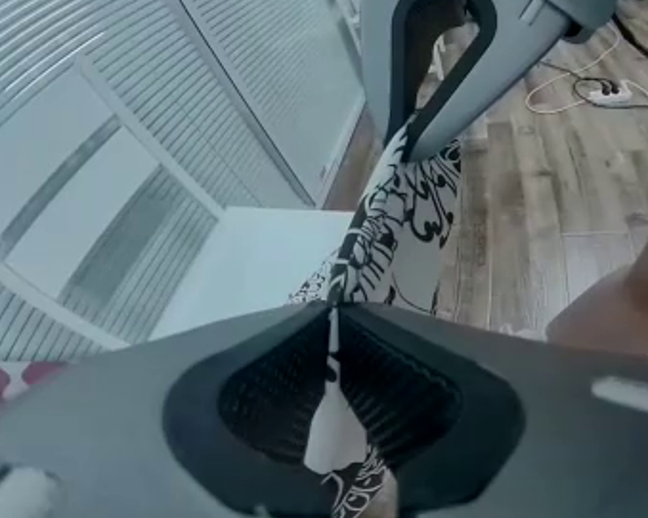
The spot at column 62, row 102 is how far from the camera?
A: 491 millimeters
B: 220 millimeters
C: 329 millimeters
C
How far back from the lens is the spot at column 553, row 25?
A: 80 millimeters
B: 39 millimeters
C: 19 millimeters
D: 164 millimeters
A
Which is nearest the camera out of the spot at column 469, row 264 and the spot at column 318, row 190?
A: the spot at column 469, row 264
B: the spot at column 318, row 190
A
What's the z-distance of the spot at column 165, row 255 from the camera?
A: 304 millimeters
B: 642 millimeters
B
